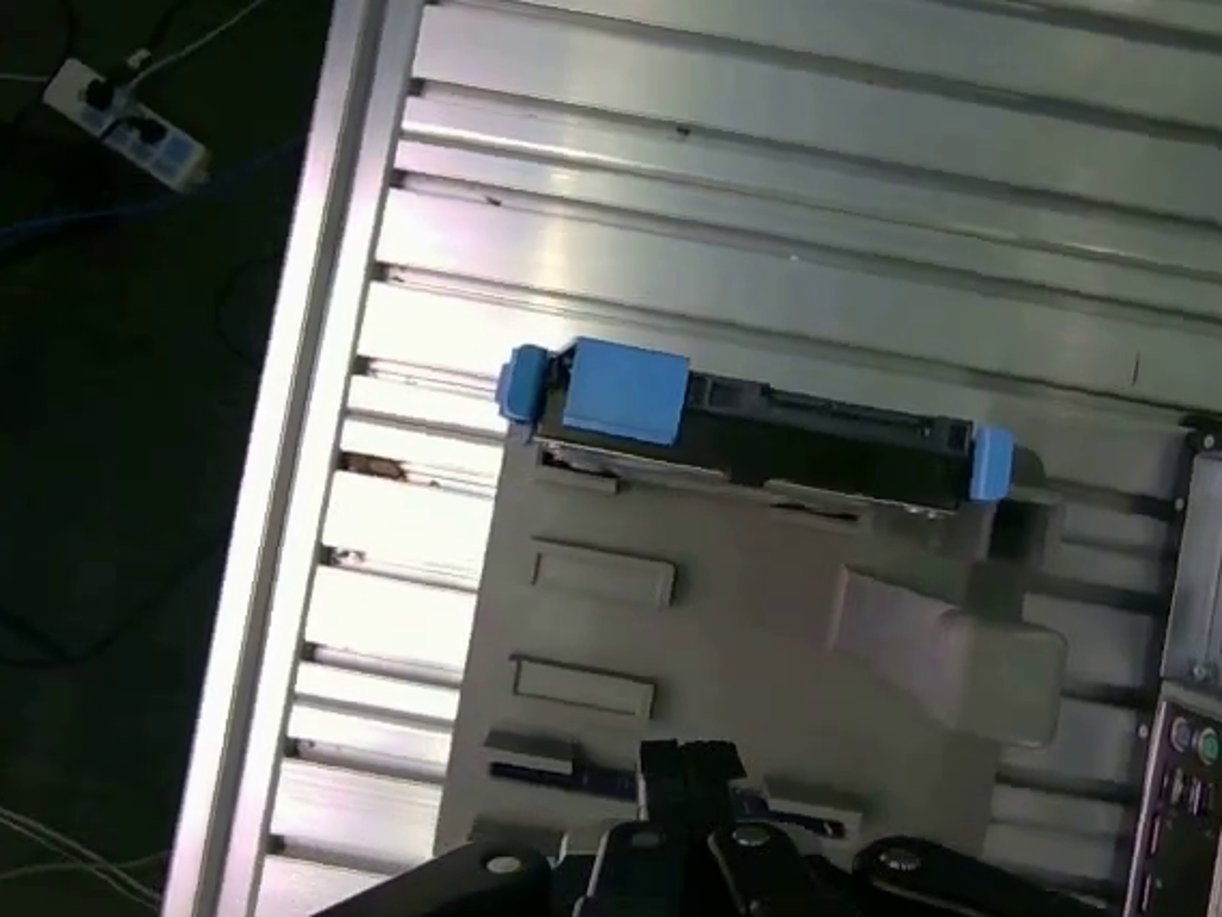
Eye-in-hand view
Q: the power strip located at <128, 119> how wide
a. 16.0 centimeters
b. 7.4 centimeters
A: b. 7.4 centimeters
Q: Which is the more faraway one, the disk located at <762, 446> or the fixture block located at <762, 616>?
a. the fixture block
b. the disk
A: a. the fixture block
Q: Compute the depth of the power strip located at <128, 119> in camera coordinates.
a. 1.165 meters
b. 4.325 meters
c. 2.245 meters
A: a. 1.165 meters
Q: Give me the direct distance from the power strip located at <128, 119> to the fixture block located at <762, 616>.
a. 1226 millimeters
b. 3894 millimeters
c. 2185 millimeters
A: a. 1226 millimeters
